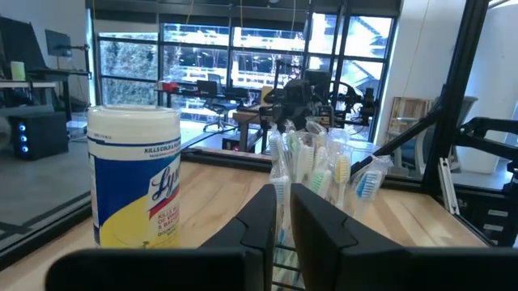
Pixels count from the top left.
Depth of the white cylindrical canister at pixel [133, 132] from the viewer?
0.285 meters
How far to the side of the end effector does the white cylindrical canister at pixel [133, 132] lie?
left 0.149 meters
